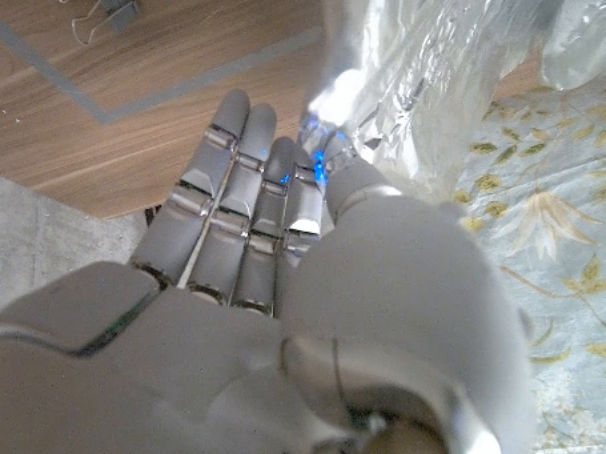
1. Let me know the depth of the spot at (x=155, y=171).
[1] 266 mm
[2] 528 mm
2
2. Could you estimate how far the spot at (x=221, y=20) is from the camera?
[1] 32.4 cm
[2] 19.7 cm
1
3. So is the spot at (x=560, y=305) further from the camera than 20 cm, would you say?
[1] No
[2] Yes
2
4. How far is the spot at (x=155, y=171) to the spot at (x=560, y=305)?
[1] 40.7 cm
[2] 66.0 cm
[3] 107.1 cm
2
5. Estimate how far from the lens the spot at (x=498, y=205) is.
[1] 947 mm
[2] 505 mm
2
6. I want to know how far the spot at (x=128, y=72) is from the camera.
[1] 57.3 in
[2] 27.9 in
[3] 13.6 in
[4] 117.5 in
3
